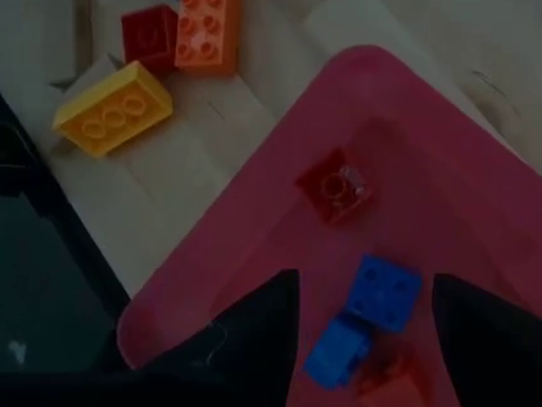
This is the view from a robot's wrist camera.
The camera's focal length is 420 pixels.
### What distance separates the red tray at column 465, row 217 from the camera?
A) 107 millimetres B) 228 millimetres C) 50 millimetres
B

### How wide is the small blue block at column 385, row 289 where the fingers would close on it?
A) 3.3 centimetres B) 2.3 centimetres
A

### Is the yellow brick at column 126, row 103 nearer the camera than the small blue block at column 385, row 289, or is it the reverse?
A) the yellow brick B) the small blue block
B

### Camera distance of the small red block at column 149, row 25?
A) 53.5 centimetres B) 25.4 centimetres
B

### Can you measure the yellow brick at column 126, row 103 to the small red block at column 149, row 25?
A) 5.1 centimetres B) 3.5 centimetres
A

